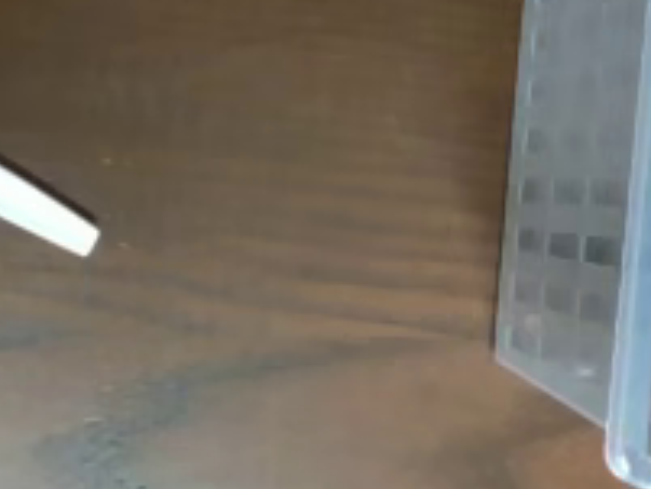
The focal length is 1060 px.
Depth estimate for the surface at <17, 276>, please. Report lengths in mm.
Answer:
270 mm.
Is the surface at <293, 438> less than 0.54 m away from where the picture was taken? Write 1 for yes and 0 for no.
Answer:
1
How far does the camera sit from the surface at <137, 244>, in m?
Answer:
0.278 m.
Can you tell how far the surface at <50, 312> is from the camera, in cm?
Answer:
27.3 cm.
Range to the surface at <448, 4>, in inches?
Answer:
11.7 in.
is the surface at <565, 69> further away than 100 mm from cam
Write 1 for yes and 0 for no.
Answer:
1
